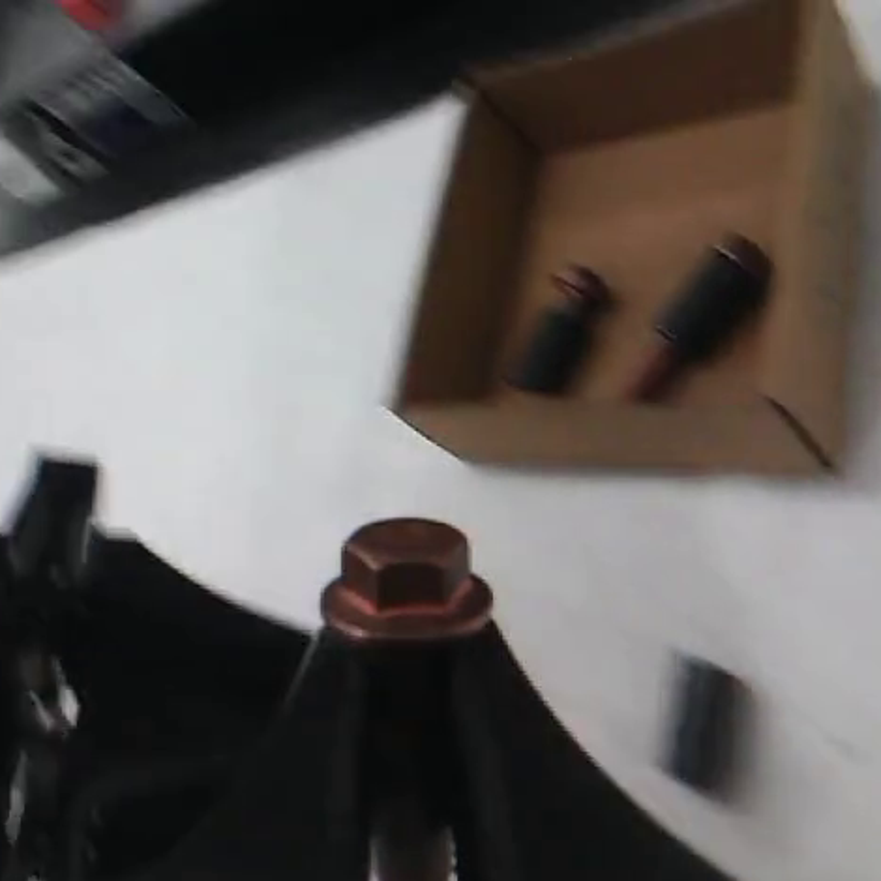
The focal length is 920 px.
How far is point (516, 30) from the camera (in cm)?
50.6
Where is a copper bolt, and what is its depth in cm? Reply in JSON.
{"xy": [405, 585], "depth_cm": 10.0}
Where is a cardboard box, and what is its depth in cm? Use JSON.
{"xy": [613, 158], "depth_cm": 41.2}
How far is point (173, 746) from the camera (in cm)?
22.3
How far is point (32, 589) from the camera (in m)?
0.24
